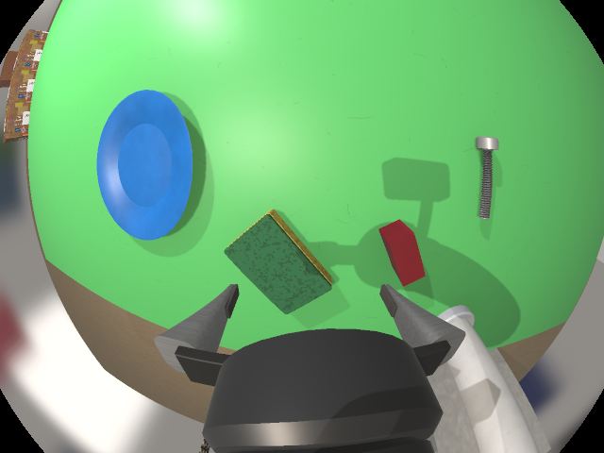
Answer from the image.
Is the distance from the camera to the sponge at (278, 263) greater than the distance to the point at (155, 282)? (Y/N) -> N
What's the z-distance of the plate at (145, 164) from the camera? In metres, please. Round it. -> 0.23 m
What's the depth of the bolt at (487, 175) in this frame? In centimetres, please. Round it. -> 18 cm
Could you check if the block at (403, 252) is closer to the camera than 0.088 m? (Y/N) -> N
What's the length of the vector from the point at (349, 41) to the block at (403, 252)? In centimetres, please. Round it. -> 24 cm
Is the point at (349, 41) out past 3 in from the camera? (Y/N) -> Y
